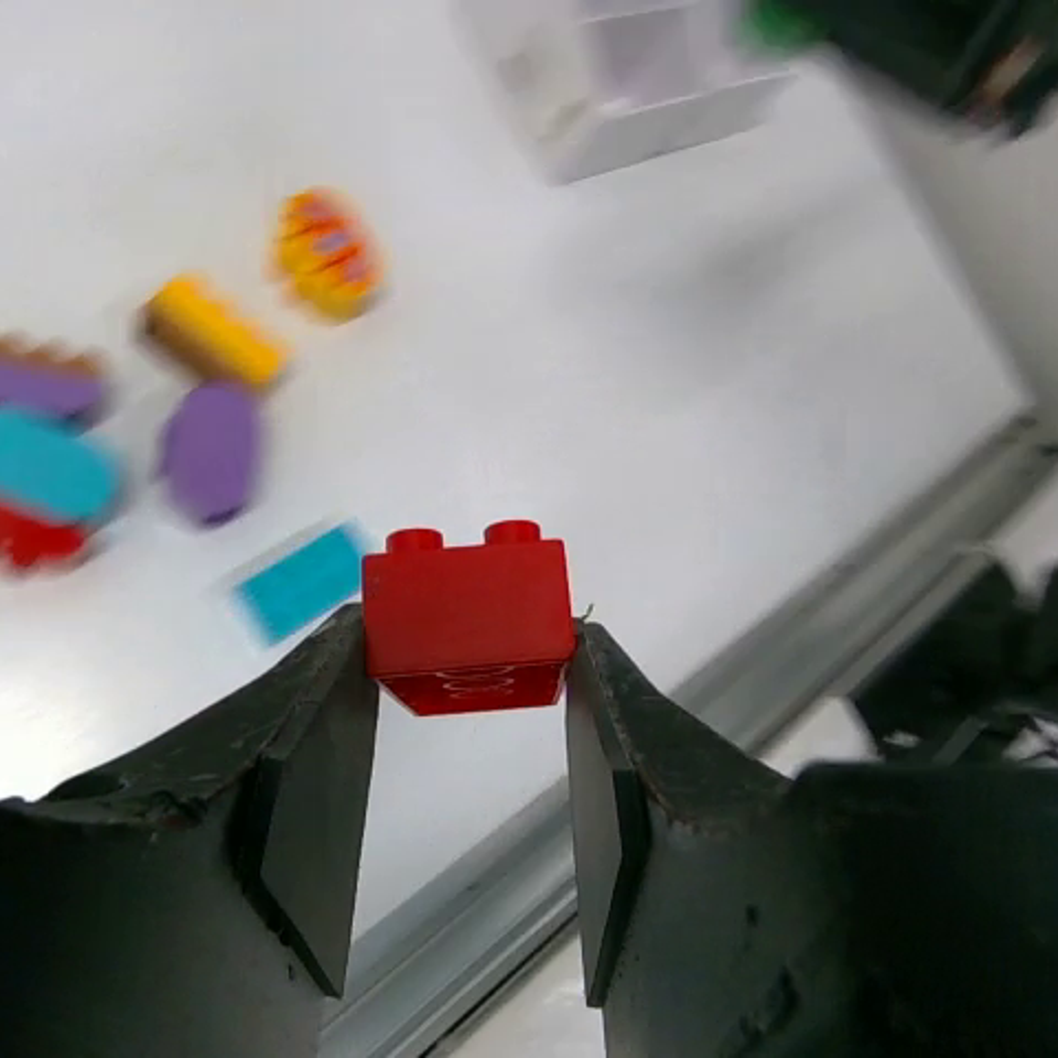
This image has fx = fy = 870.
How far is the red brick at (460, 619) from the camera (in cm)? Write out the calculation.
Actual size ~ 3.2 cm
Edges: (365, 628), (572, 610)
Size in the image = sqrt((572 - 365)**2 + (628 - 610)**2) = 208 px
Depth = focal length * actual size / size in the image = 870 * 3.2 / 208 = 13.4 cm
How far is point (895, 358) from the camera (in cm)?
66.3
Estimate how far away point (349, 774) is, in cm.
11.7
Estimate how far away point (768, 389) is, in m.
0.597
